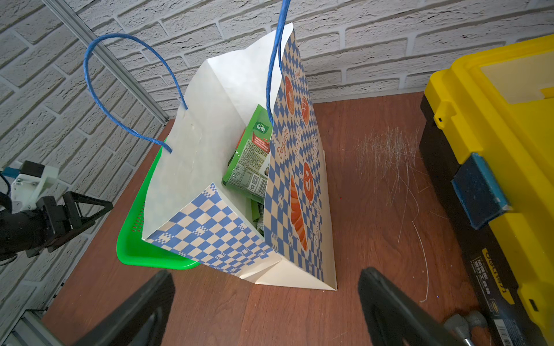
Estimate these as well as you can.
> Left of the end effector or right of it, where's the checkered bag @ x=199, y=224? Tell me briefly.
Easy: left.
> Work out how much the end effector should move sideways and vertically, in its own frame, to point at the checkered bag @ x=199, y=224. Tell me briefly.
It's 2.6in left and 1.3in down in the gripper's frame.
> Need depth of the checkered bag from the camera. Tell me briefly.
7.1in from the camera.
